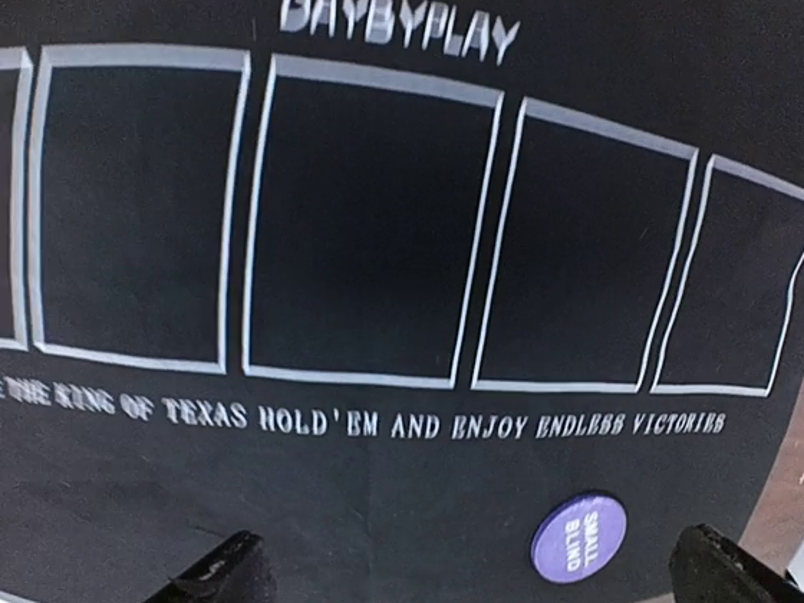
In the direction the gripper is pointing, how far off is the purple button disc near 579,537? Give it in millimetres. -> 79 millimetres
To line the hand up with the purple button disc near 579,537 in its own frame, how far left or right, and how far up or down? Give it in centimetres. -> 5 centimetres to the right and 9 centimetres down
